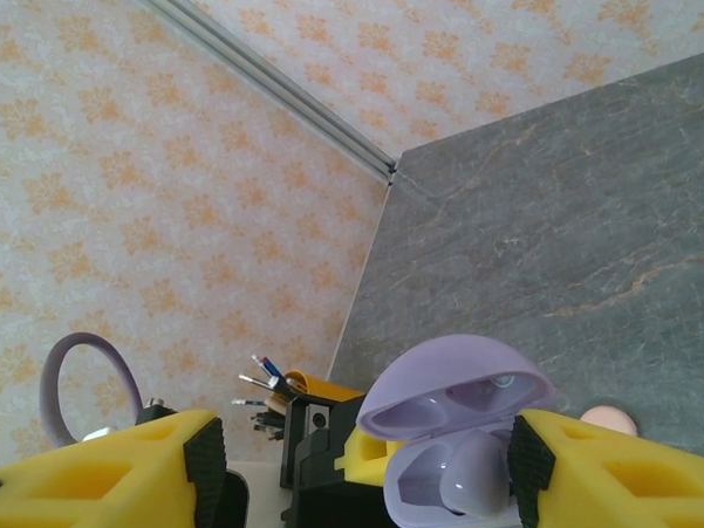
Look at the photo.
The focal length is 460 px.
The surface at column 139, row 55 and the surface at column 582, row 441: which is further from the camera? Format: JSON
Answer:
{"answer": "surface at column 139, row 55"}
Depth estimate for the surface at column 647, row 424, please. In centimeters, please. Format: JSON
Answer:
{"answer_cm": 38.7}
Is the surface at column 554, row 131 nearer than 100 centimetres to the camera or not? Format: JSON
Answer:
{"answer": true}
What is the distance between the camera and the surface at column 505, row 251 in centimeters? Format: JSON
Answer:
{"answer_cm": 58.5}
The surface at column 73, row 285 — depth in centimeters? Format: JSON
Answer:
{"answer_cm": 61.1}
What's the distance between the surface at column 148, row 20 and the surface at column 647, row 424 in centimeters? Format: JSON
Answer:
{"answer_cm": 80.6}
